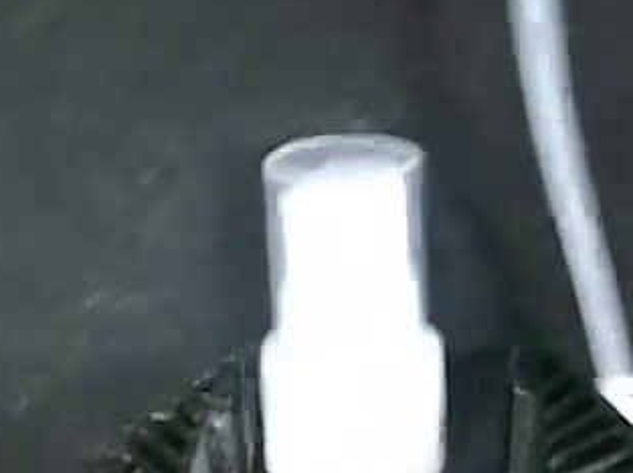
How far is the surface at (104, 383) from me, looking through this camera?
0.137 m
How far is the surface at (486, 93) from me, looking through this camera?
0.119 m
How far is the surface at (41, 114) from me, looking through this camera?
0.121 m
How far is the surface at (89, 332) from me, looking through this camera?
0.133 m
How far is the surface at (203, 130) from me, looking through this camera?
0.121 m
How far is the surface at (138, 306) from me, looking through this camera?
0.132 m
